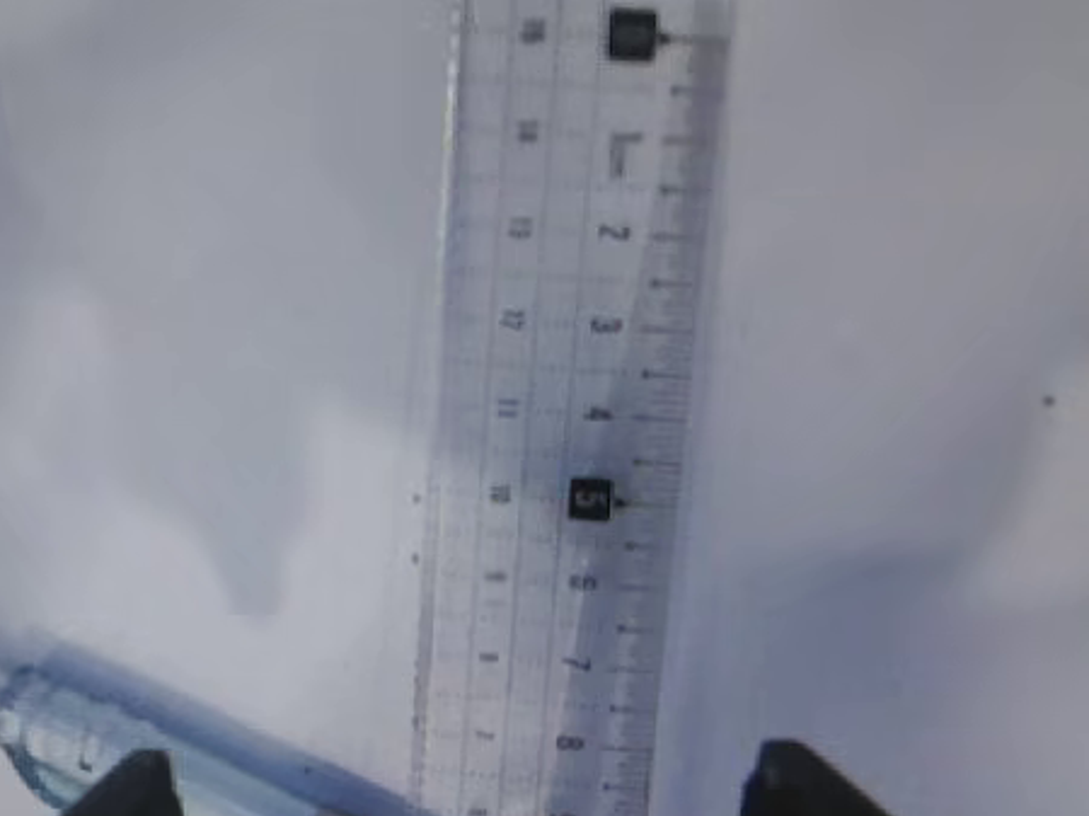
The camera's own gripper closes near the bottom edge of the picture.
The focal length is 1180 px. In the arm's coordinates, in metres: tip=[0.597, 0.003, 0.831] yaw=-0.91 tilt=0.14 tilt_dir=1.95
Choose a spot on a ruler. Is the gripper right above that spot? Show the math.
Ruler: pixel (586, 102)
Spot straight below the gripper: (478, 649)
Error right in the picture ≈ 0.010 m
Error up in the picture ≈ 0.063 m
Picture right, in the arm's axes = (cos(yaw), sin(yaw)) = (cos(-0.91), sin(-0.91)) = (0.614, -0.790)
Picture up, in the arm's axes = (-sin(yaw), cos(yaw)) = (0.790, 0.614)
Move = error right × picture right + error up × picture up = 0.010 × (0.614, -0.790) + 0.063 × (0.790, 0.614) = (0.056, 0.031) m
Goal = tip + move = (0.597, 0.003) + (0.056, 0.031) = (0.653, 0.034) m
Distance to move = √(0.056² + 0.031²) = 0.064 m
Lined up (within 0.02 m)? 0.064 ≥ 0.02, so no
